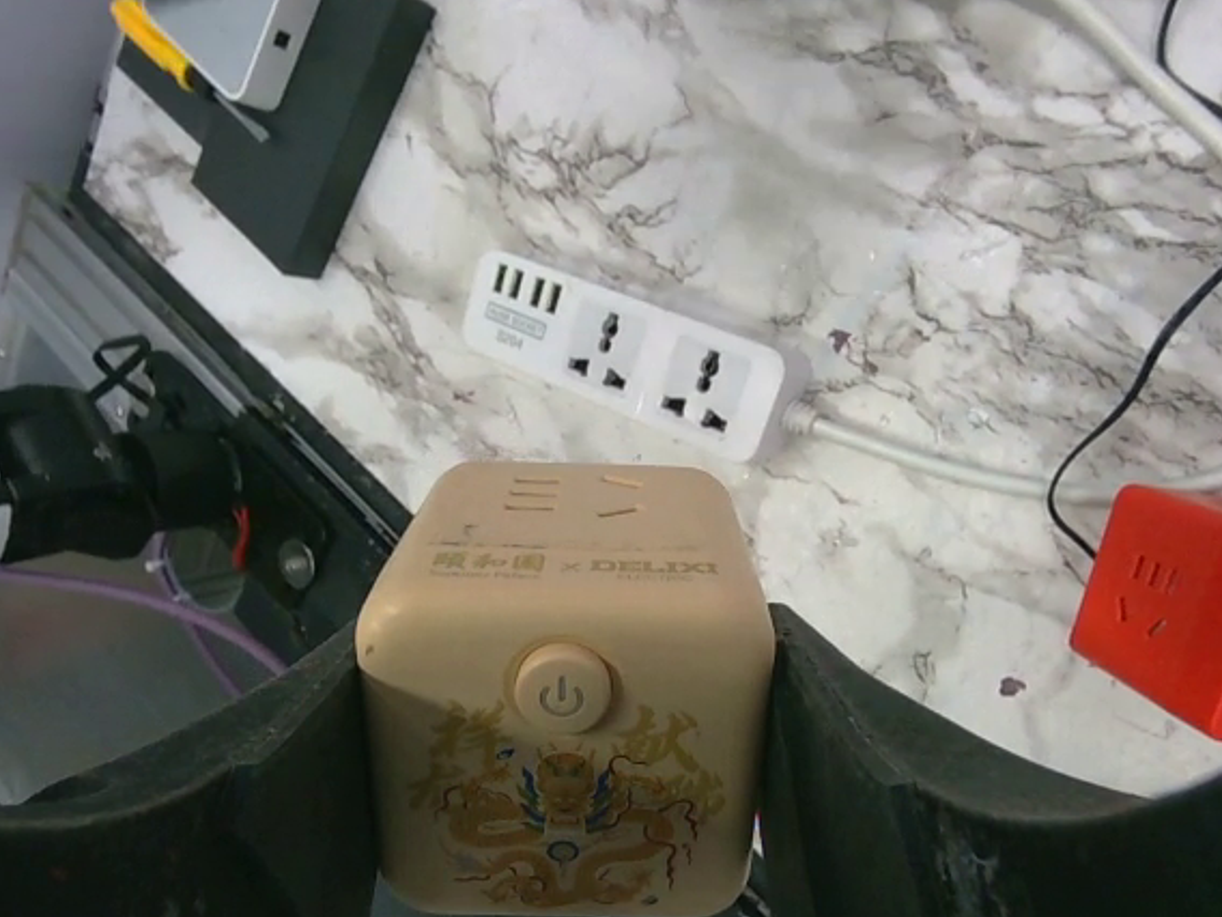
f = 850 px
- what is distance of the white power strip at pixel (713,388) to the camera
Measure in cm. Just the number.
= 34.1
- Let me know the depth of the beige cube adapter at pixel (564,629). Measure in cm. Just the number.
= 10.6
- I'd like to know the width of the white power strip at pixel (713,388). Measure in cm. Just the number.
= 4.6
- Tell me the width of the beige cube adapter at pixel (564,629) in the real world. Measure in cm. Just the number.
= 5.1
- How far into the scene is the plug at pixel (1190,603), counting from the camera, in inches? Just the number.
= 9.4
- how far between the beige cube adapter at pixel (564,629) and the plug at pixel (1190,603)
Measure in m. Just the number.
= 0.215
